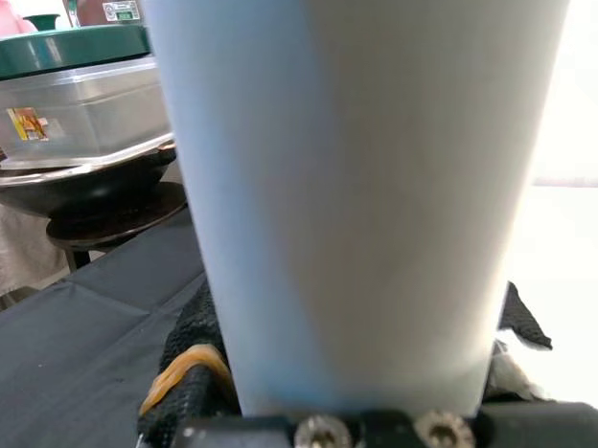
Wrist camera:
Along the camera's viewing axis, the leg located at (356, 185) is 5.2 cm out.
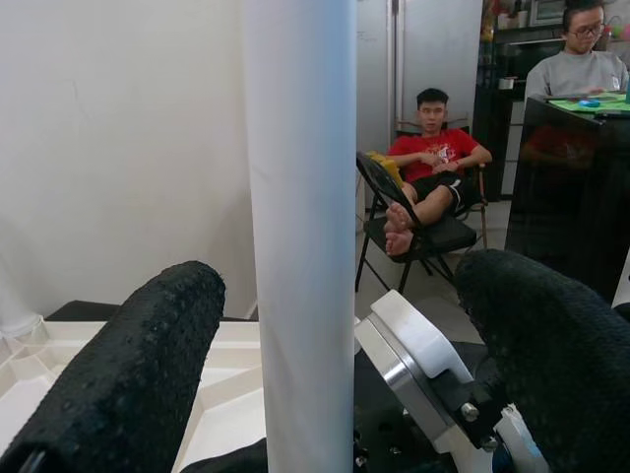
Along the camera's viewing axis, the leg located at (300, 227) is 9.8 cm out.
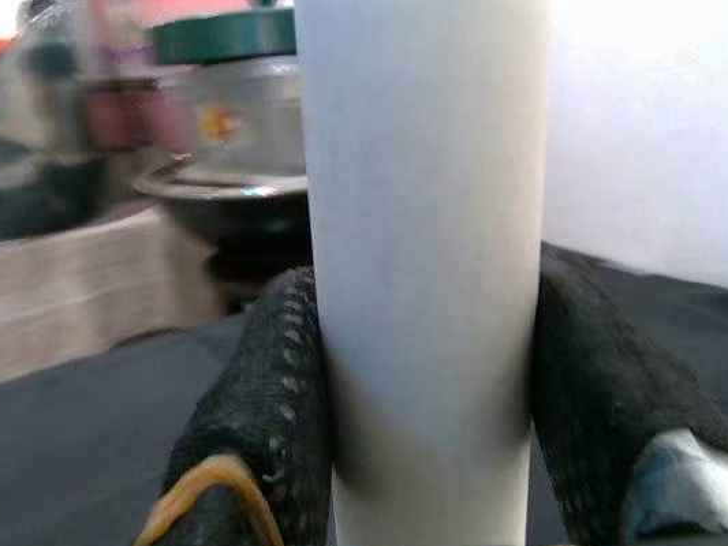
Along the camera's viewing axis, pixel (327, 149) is 6.9 cm out.
